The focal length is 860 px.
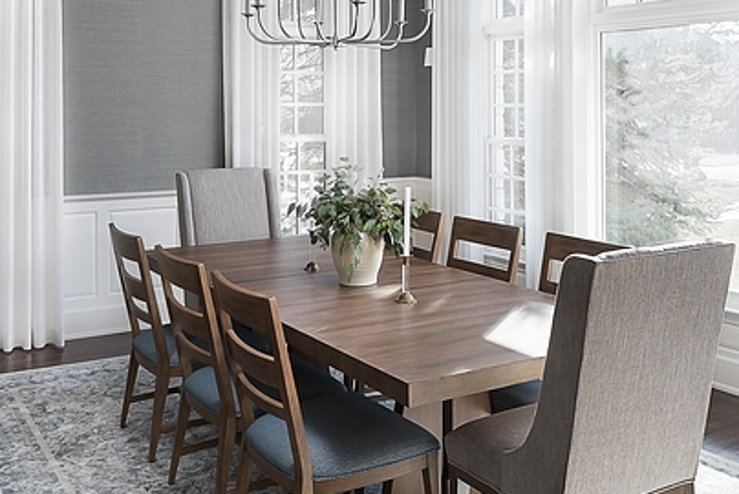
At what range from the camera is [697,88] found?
4.53m

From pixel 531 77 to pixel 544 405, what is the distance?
3351 millimetres

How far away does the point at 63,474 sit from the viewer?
3.32 meters

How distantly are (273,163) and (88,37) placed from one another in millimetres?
1400

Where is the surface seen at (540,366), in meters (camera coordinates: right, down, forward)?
(0.47, 0.33, 2.43)

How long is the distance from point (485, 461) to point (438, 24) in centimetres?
413

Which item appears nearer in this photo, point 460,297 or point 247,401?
point 247,401

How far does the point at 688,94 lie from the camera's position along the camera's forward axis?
15.0ft

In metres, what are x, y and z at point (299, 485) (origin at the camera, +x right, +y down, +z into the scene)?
(-0.19, 0.64, 2.37)

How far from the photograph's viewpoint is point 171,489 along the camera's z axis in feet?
10.5

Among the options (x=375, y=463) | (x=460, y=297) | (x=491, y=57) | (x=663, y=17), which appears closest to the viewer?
(x=375, y=463)

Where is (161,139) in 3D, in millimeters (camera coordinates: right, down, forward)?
(-1315, -677, 5370)

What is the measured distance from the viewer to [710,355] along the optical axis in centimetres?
233

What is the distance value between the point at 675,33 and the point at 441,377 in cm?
315

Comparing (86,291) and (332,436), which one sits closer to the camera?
(332,436)

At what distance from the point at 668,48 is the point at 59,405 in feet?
11.9

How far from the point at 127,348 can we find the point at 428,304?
261 cm

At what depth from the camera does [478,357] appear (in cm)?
242

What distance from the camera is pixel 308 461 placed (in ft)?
7.78

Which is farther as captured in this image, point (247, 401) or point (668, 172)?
point (668, 172)

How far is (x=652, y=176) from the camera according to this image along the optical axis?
482 centimetres

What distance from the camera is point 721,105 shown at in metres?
4.43

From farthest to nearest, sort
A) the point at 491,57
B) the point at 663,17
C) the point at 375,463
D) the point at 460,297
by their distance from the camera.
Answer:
the point at 491,57, the point at 663,17, the point at 460,297, the point at 375,463
